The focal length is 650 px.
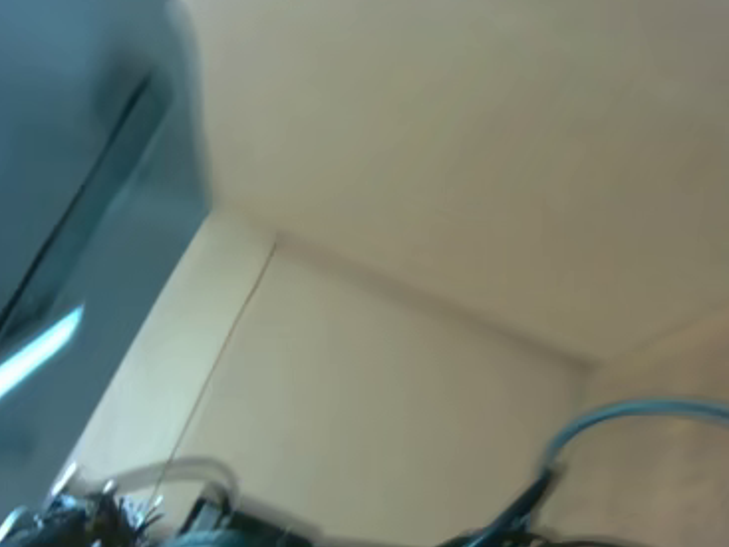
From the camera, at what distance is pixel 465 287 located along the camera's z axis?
3.647ft

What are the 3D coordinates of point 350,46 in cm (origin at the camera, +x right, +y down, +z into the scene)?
(-1.2, -23.8, 69.7)

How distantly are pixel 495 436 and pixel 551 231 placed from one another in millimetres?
482

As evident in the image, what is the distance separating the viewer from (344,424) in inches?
45.69

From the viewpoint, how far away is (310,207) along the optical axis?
1.08 m

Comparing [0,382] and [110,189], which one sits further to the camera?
[110,189]

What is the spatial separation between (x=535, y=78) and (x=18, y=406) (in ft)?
12.75

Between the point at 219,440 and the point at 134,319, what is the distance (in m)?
3.04

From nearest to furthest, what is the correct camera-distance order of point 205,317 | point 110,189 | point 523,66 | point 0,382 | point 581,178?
point 523,66 < point 581,178 < point 205,317 < point 0,382 < point 110,189

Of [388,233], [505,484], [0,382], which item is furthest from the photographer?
[0,382]

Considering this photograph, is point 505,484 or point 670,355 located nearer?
point 670,355

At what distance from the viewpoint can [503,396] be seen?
1197 mm

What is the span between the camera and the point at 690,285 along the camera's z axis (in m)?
0.82

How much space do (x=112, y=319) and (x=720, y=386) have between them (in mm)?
3718

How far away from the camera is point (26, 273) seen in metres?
3.83

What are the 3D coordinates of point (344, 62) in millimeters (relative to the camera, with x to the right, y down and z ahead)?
(-18, -229, 721)

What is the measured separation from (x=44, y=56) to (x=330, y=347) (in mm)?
3134

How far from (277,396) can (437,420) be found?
0.957 ft

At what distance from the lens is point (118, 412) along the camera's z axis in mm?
1143

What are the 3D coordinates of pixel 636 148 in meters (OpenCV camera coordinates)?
(0.284, -0.131, 0.642)

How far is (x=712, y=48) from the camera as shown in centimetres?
50.4

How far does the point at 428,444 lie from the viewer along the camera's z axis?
1.16 meters

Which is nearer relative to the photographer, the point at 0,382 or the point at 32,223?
the point at 0,382
